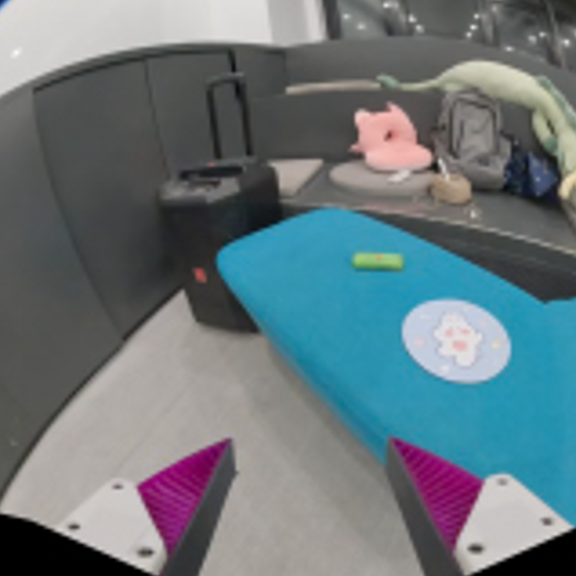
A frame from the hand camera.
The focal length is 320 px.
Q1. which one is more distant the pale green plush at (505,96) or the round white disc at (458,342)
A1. Farther: the pale green plush

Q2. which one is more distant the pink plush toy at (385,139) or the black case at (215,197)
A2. Farther: the pink plush toy

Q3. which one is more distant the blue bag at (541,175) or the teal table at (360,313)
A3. Farther: the blue bag

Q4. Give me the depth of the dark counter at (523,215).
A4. 0.889 m, roughly.

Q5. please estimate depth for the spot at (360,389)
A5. It's 0.442 m away.

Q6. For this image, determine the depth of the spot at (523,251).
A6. I'd estimate 0.775 m.

